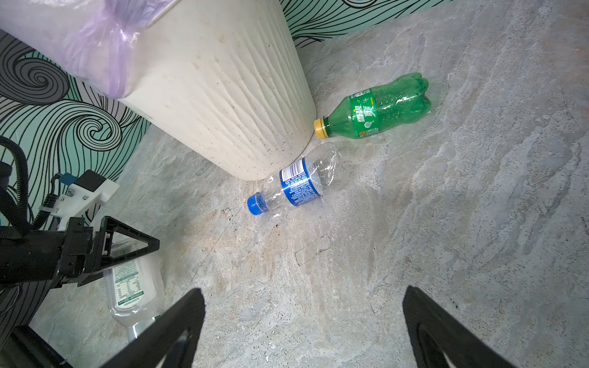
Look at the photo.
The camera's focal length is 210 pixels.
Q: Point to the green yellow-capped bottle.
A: (376, 111)
